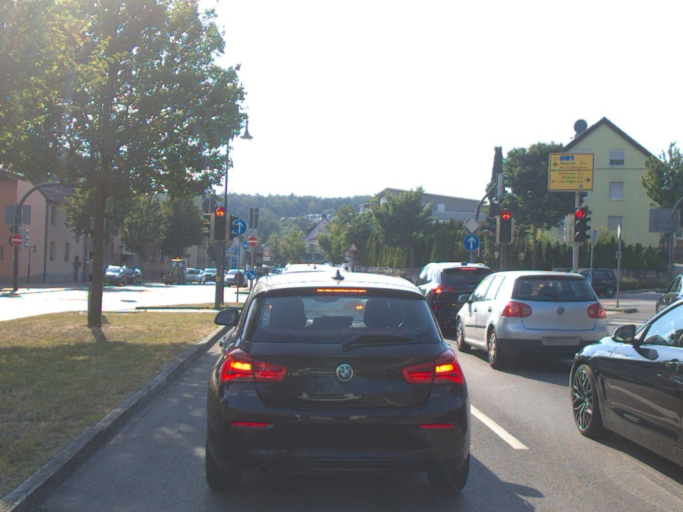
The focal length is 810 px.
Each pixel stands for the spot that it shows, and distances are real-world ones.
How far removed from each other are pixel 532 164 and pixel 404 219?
1059 centimetres

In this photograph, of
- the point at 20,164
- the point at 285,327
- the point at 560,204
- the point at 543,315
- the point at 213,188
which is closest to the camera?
the point at 285,327

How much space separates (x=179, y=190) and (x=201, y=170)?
2.55ft

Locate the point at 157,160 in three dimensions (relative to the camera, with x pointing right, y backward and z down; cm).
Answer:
(-358, -1570, -177)

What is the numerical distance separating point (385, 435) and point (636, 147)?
70.3m

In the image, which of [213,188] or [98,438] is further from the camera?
[213,188]

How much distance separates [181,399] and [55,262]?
186 ft

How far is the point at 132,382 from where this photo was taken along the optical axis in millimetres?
9349

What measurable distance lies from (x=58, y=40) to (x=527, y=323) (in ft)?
26.6

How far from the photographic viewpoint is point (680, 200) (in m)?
57.9

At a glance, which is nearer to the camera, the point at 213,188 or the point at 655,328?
the point at 655,328

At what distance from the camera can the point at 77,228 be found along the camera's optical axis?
199 feet

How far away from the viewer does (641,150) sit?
69639mm

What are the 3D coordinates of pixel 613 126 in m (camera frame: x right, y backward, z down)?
(23.04, -70.15, -10.50)

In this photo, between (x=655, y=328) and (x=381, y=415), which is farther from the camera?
(x=655, y=328)

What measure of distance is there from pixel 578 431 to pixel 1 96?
19.8 feet

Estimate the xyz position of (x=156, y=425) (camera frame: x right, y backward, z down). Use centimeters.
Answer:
(-175, -761, 153)

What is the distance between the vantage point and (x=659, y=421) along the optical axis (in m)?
7.65

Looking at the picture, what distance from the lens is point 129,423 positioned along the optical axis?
24.6 feet

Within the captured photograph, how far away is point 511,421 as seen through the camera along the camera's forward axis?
27.0 feet

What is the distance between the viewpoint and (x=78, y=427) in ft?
22.6

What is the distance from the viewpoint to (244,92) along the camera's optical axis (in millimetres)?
17026

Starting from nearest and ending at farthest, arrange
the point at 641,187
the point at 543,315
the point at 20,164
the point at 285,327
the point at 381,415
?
the point at 381,415 → the point at 285,327 → the point at 543,315 → the point at 20,164 → the point at 641,187
